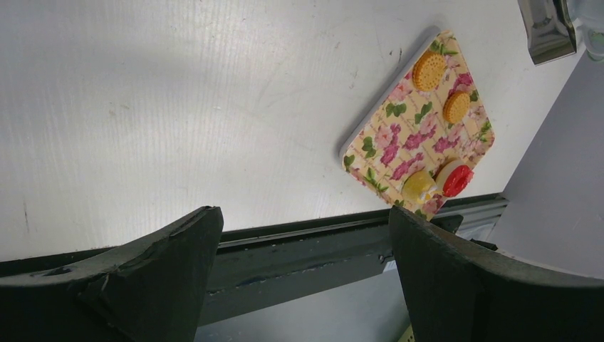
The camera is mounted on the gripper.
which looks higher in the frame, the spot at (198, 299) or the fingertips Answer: The fingertips
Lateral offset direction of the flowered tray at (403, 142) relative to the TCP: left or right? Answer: Right
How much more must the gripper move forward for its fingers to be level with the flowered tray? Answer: 24.2 cm
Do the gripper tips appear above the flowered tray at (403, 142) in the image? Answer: No
